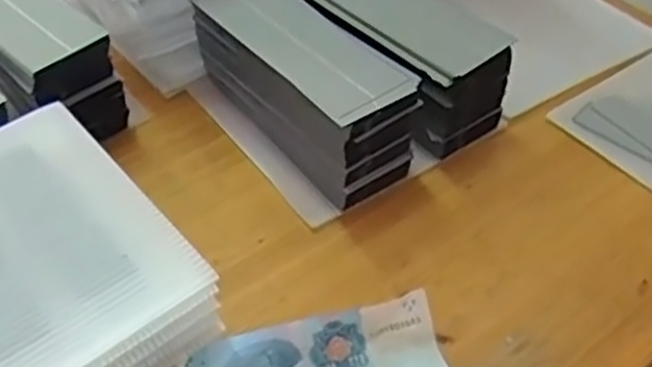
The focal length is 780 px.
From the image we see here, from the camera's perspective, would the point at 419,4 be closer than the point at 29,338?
No

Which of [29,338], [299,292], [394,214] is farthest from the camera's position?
[394,214]

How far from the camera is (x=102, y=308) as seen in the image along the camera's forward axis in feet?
1.139

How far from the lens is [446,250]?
459 mm

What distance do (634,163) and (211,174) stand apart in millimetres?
271

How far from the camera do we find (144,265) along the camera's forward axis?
359 millimetres

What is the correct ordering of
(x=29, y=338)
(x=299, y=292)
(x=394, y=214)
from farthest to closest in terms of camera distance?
(x=394, y=214) > (x=299, y=292) > (x=29, y=338)

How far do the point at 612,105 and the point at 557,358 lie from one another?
0.676ft

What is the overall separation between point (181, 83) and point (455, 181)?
20.3cm

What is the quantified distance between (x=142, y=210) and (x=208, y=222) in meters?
0.097

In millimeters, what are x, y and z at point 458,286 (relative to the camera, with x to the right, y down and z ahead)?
(74, 57, 441)

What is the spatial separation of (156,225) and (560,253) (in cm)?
23.6

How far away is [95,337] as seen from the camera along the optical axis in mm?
339

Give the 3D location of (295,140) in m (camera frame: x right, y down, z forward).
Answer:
(-0.019, -0.027, 0.487)

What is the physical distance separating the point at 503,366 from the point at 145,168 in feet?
0.829

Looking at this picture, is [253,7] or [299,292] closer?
[299,292]

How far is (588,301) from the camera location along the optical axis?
435 mm

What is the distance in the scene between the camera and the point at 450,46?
467mm

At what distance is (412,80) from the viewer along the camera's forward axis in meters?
0.432

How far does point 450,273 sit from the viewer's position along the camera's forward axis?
1.463 ft

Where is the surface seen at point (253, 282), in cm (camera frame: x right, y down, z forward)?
(-4.1, 5.6, 44.2)

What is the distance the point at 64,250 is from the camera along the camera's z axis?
369mm

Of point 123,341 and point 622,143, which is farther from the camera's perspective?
point 622,143
